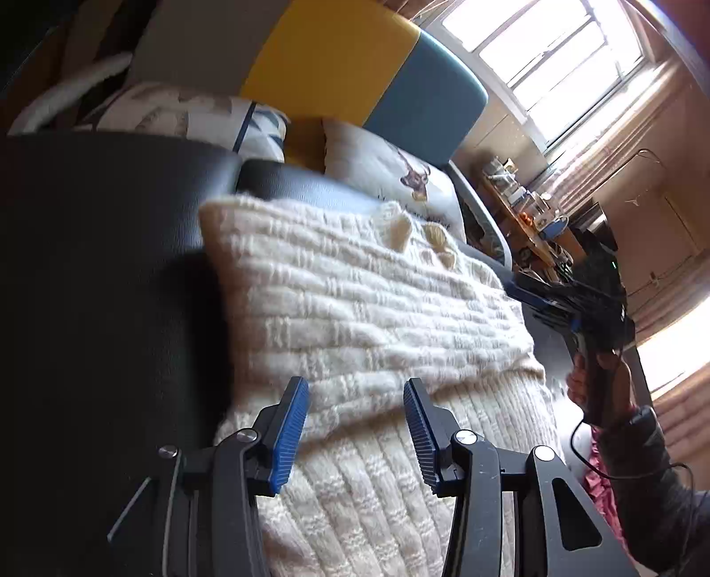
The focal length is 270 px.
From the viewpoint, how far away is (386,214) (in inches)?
11.17

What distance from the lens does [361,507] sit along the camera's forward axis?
125 millimetres

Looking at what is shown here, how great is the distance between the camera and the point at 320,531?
106mm

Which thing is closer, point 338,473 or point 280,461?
point 280,461

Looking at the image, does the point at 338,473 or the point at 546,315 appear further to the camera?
the point at 546,315

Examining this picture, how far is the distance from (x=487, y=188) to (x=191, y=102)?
123.5 centimetres

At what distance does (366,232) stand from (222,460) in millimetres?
222

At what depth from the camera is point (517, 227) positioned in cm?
98.3

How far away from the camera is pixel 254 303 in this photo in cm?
14.0

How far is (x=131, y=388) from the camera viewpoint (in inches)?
4.27

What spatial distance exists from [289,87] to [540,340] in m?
0.87

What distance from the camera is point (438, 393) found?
21.5 centimetres

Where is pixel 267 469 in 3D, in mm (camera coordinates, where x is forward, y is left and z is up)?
(67, 25, -46)

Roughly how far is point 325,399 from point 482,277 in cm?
33.5

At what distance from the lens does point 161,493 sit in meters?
0.05

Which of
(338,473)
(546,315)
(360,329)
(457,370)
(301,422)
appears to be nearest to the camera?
(301,422)

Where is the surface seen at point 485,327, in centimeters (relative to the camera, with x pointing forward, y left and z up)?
(28.1, -14.7, -2.0)

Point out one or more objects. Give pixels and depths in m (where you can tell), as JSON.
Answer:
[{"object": "window", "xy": [546, 67]}, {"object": "sweater", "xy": [355, 284], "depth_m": 0.188}]
